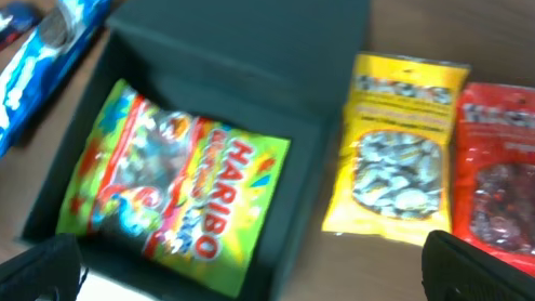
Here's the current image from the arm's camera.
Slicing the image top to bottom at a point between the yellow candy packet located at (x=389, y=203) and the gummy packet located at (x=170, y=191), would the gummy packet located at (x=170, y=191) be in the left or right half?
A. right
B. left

B.

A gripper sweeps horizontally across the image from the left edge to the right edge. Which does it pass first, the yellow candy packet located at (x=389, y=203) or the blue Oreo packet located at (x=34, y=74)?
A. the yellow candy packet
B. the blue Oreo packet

B.

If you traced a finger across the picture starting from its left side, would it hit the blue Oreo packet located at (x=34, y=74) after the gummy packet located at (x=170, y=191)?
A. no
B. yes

A.

